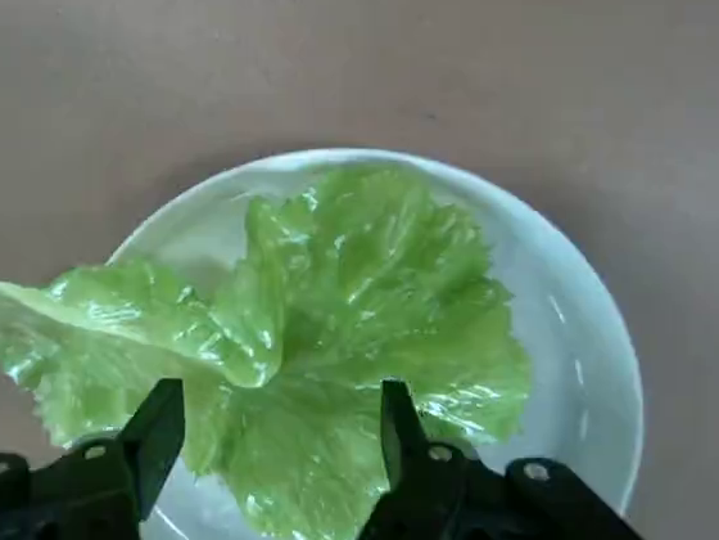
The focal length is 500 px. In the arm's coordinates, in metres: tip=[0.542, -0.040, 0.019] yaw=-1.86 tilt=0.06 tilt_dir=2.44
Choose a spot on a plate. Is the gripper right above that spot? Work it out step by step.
Plate: at (583, 412)
Spot straight below the gripper: (284, 398)
Gap right in the image ≈ 0.099 m
Gap up in the image ≈ -0.011 m
Image right, in the arm's axes = (cos(yaw), sin(yaw)) = (cos(-1.86), sin(-1.86)) = (-0.285, -0.958)
Image up, in the arm's axes = (-sin(yaw), cos(yaw)) = (0.958, -0.285)
Move = gap right · image right + gap up · image up = 0.099 · (-0.285, -0.958) + (-0.011) · (0.958, -0.285) = (-0.039, -0.092) m
Target = tip + move = (0.542, -0.040) + (-0.039, -0.092) = (0.503, -0.132) m
Length of the move = √((-0.039)² + (-0.092)²) = 0.100 m
Lined up (within 0.02 m)? 0.100 ≥ 0.02, so no
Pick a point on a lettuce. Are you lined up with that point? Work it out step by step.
Lettuce: at (361, 286)
Spot straight below the gripper: (284, 398)
Gap right in the image ≈ 0.023 m
Gap up in the image ≈ 0.037 m
Image right, in the arm's axes = (cos(yaw), sin(yaw)) = (cos(-1.86), sin(-1.86)) = (-0.285, -0.958)
Image up, in the arm's axes = (-sin(yaw), cos(yaw)) = (0.958, -0.285)
Move = gap right · image right + gap up · image up = 0.023 · (-0.285, -0.958) + 0.037 · (0.958, -0.285) = (0.029, -0.033) m
Target = tip + move = (0.542, -0.040) + (0.029, -0.033) = (0.571, -0.073) m
Length of the move = √(0.029² + (-0.033)²) = 0.044 m
Lined up (within 0.02 m)? 0.044 ≥ 0.02, so no
